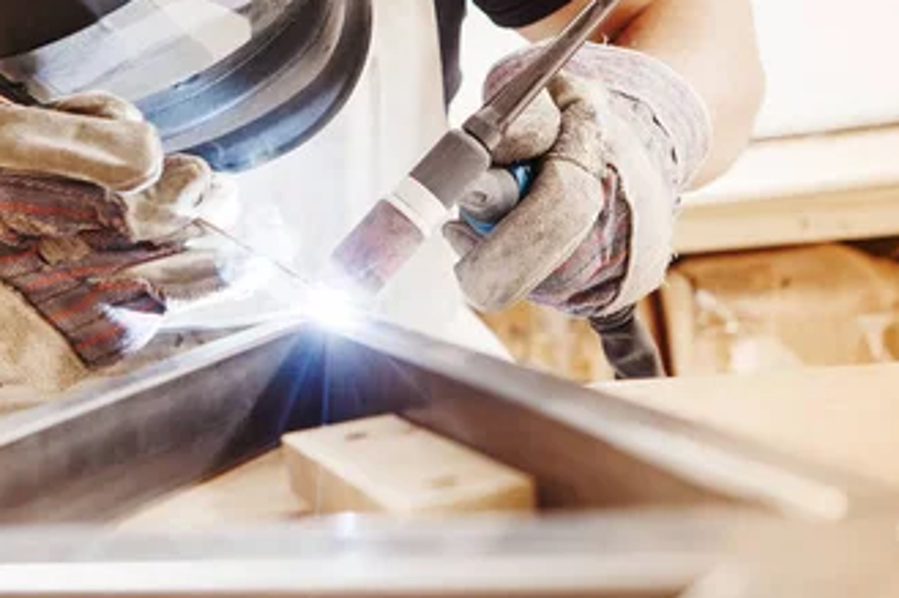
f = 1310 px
Q1. please estimate depth for the glove cuff at pixel (640, 94)
Give it in mm. Use a full sentence.
A1. Measured from the camera, the glove cuff at pixel (640, 94) is 840 mm away.

Q2. What's your best estimate of how long the glove cuff at pixel (640, 94) is? Give it in mm. Use a full sentence.
A2. The span of the glove cuff at pixel (640, 94) along its longest direction is 133 mm.

Q3. how far between the welding glove at pixel (69, 238) and the welding torch at pixel (482, 178)
Give it in mm. Use a full sentence.
A3. In the real scene, the welding glove at pixel (69, 238) and the welding torch at pixel (482, 178) are separated by 255 mm, point to point.

